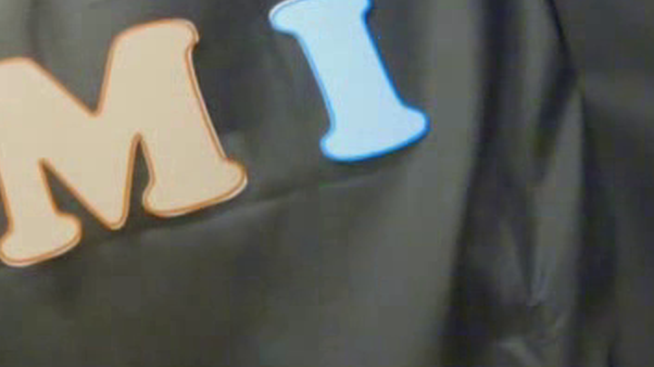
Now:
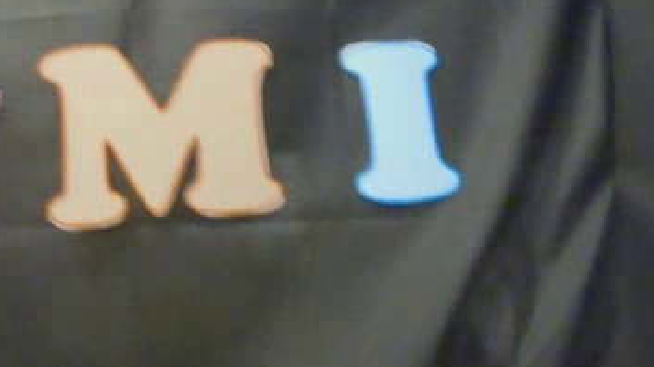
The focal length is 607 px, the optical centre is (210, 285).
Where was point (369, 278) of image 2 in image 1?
[358, 244]
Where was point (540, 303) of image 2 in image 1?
[539, 234]
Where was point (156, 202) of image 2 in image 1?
[111, 214]
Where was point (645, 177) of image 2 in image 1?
[610, 78]
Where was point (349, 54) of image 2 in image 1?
[278, 13]
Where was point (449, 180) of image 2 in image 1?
[415, 122]
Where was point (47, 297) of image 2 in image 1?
[19, 342]
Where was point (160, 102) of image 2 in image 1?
[89, 106]
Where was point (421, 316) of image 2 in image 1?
[424, 274]
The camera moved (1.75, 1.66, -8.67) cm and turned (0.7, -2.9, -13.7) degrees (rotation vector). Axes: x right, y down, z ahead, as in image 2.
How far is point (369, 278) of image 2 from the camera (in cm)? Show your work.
In image 1: (358, 244)
Lens distortion: too large to triangulate
Depth: about 97.5 cm
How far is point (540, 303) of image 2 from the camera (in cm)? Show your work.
In image 1: (539, 234)
Lens distortion: too large to triangulate
Depth: about 95.4 cm
